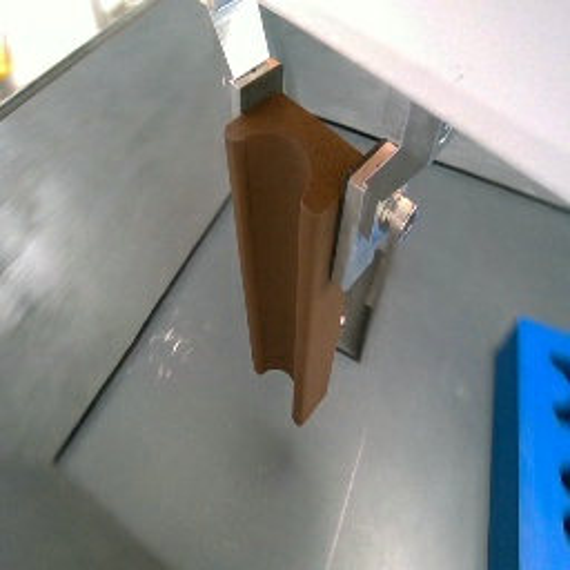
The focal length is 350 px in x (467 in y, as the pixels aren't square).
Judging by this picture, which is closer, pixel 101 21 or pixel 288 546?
pixel 288 546

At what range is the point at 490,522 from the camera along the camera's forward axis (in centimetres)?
28.8

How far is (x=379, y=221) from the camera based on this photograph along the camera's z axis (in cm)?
11.4

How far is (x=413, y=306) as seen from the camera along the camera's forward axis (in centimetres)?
39.6

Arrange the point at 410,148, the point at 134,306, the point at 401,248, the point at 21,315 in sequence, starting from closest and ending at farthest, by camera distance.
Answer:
the point at 410,148
the point at 21,315
the point at 134,306
the point at 401,248

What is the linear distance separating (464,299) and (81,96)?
463 mm

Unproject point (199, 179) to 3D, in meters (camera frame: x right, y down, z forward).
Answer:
(-0.104, -0.106, 0.456)

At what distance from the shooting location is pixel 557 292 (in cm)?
39.8

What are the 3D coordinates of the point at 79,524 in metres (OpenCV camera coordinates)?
(-0.160, 0.143, 0.277)

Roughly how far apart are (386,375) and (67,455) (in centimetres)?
31.7

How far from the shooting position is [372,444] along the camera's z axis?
32.5 cm

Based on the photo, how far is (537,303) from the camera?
0.392 metres

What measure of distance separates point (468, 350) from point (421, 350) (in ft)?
0.162

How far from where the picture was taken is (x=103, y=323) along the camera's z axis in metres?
0.360

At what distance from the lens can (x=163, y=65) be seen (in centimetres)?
44.9

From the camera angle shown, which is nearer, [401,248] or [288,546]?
[288,546]

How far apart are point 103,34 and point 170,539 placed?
0.425m

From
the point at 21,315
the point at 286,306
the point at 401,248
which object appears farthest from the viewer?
the point at 401,248

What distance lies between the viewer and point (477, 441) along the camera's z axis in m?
0.323

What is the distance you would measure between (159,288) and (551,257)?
0.473 m

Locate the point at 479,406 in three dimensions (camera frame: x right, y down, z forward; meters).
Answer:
(0.197, 0.088, 0.339)

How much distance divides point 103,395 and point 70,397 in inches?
1.26
